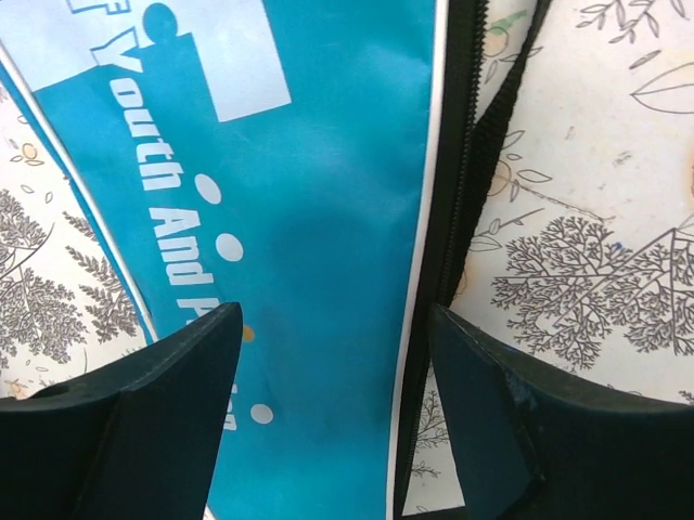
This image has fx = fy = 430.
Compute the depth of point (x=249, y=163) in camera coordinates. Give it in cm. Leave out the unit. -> 13.9
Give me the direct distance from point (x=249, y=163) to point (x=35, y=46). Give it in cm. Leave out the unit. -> 8.4
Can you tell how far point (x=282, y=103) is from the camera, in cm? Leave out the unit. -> 12.7
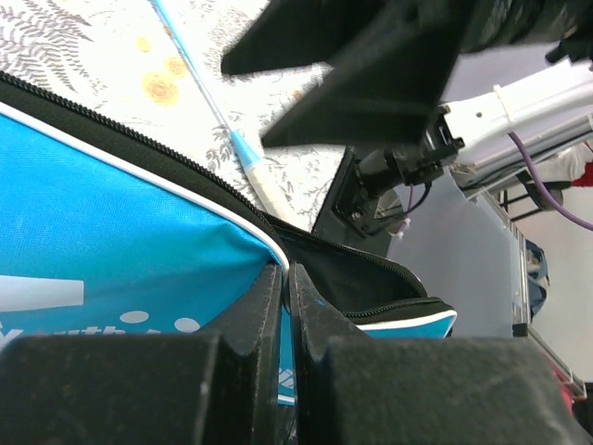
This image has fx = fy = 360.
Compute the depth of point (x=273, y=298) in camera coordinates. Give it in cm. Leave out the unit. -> 10.4
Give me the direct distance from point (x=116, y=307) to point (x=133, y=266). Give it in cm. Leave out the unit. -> 2.2
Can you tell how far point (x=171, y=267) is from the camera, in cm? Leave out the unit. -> 13.2
